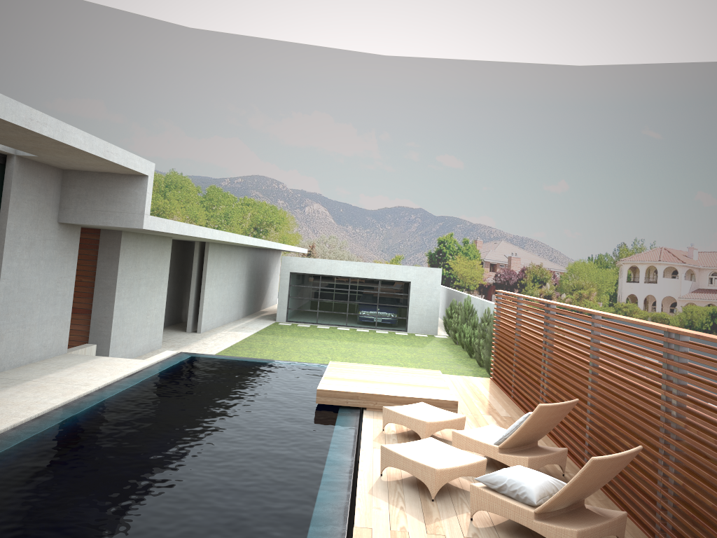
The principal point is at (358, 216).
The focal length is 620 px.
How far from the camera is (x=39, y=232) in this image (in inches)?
398

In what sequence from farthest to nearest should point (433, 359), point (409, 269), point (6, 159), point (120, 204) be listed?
point (409, 269)
point (433, 359)
point (120, 204)
point (6, 159)

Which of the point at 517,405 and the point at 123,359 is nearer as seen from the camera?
the point at 517,405

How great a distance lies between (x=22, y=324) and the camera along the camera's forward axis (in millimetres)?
9804

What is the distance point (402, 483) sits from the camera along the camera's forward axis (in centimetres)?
591

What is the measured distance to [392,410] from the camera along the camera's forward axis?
7.64 m

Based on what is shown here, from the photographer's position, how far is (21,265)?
9.66 m

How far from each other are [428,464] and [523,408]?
14.5ft

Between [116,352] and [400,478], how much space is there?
9.44 m

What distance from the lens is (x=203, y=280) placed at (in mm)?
20285

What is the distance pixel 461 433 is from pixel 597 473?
2352mm

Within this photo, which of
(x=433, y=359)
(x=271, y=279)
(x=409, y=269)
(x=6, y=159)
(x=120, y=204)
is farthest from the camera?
(x=271, y=279)

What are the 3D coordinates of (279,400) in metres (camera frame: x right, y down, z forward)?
(-1.14, 2.65, 8.96)

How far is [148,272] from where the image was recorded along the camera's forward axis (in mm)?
15114

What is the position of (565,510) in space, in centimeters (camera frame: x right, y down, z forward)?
(166, 235, 496)

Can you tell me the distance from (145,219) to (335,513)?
696 cm

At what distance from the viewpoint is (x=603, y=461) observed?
446 centimetres

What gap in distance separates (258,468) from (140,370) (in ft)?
17.0

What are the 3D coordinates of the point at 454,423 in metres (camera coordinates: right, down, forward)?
(1.17, 2.50, 7.49)

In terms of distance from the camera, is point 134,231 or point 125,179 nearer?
point 125,179

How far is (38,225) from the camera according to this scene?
396 inches

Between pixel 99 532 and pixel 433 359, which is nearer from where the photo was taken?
pixel 99 532

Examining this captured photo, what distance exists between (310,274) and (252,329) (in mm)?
4580
